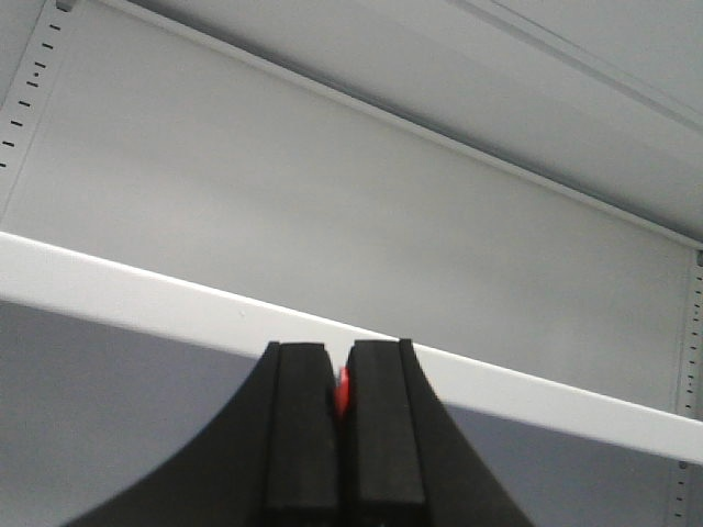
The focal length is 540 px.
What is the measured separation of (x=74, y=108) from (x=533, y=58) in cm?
42.4

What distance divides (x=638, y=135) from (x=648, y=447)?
0.38 m

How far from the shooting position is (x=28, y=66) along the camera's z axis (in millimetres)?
511

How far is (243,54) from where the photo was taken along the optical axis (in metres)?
0.58

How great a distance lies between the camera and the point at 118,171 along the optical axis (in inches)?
21.06

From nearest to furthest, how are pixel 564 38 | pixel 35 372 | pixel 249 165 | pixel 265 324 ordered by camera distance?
pixel 265 324 → pixel 564 38 → pixel 35 372 → pixel 249 165

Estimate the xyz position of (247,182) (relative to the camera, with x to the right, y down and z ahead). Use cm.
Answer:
(-9.8, -6.1, 58.2)

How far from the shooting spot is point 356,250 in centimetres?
62.0

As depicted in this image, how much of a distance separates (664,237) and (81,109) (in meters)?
0.77

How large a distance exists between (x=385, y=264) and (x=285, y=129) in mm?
191

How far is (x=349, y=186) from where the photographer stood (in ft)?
2.05

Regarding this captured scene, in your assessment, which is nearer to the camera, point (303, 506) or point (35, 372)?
point (303, 506)

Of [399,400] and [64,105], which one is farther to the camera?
[64,105]

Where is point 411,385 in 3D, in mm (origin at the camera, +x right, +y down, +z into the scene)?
(12, 25, 93)

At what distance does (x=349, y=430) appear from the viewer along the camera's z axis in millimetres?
83

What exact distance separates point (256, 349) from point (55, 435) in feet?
1.25

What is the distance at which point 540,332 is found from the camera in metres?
0.70

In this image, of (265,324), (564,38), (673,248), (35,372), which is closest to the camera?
(265,324)

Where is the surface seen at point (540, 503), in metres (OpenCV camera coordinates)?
(0.234, 0.308, 0.636)

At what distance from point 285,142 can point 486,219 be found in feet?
0.89

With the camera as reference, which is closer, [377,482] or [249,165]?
[377,482]

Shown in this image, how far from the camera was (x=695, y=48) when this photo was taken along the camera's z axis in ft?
1.34

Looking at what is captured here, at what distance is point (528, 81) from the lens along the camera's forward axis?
19.78 inches
